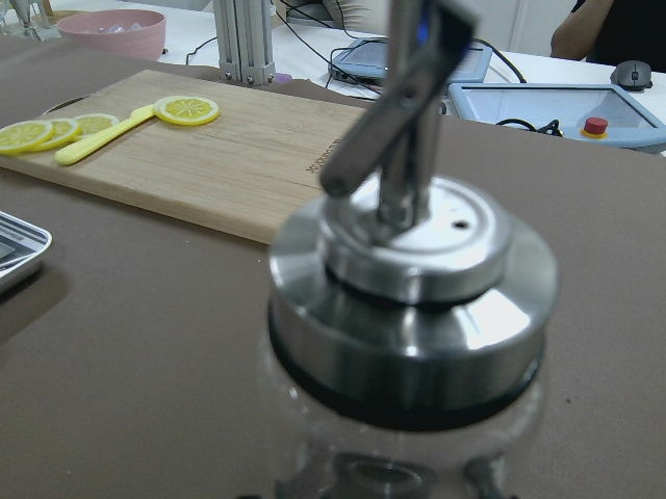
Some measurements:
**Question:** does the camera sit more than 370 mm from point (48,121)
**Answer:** Yes

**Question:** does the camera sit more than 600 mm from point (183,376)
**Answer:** No

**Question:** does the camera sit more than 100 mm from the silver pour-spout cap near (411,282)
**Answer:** Yes

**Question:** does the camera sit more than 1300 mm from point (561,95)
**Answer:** No

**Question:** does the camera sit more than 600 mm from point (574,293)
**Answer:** No

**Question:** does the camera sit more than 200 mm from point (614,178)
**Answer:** Yes

